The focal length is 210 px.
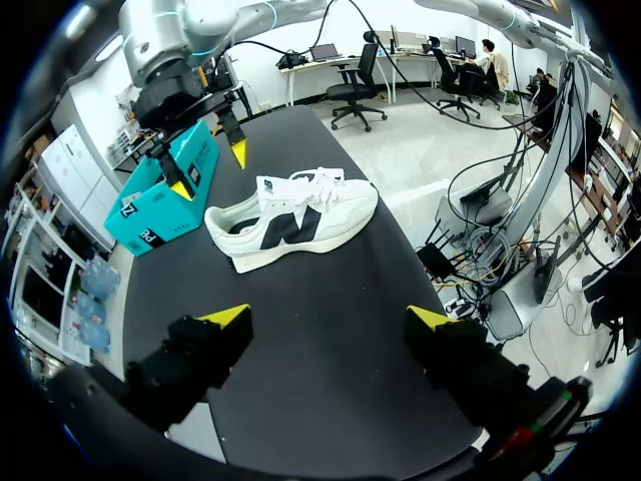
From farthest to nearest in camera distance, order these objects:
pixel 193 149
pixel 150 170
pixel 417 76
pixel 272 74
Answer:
pixel 417 76 → pixel 272 74 → pixel 150 170 → pixel 193 149

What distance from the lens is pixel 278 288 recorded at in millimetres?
328

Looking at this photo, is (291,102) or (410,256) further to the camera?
(291,102)

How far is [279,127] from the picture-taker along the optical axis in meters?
0.705

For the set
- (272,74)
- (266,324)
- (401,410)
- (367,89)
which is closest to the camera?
(401,410)

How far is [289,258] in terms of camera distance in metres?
0.358

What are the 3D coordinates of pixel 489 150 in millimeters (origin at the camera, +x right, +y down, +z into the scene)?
(1749, -906, 1612)

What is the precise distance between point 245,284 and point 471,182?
1.766m

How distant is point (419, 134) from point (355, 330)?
2.221 metres

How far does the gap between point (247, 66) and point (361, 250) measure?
3.249 m

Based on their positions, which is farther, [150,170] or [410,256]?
[150,170]

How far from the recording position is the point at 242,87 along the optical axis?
7.136 feet

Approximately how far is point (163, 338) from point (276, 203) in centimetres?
36.0

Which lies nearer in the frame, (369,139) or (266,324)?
(266,324)

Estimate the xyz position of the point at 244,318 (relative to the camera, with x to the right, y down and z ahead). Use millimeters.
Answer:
(-39, 40, 92)

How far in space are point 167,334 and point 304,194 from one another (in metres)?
0.383

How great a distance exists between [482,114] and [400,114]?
1440mm

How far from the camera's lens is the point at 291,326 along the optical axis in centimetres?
28.8

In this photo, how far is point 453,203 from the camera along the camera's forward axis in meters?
0.874

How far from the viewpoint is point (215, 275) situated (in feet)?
1.191

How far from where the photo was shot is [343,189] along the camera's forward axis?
1.125ft

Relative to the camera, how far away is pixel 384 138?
6.253 ft

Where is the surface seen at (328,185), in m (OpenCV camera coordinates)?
(0.004, -0.078, 0.327)
